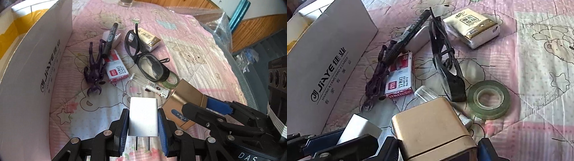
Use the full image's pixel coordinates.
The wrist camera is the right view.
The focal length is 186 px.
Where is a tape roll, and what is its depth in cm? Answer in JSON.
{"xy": [487, 100], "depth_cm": 20.7}
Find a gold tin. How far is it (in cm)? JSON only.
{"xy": [435, 142], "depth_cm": 11.3}
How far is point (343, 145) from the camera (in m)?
0.120
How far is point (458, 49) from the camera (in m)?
0.268
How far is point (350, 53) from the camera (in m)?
0.298
